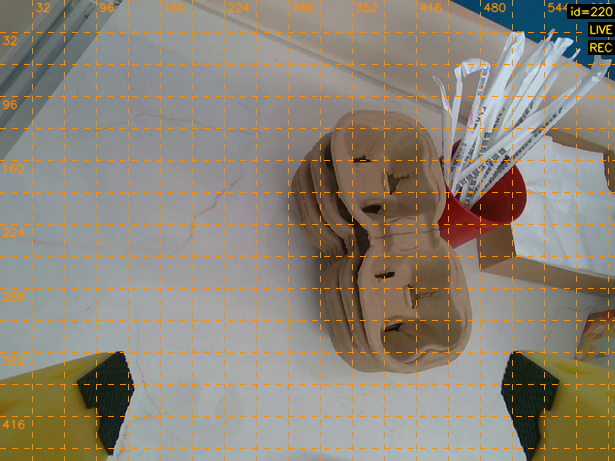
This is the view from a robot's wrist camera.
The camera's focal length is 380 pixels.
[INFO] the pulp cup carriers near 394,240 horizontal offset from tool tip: 6.6 centimetres to the right.
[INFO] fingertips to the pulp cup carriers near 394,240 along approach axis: 20.1 centimetres.
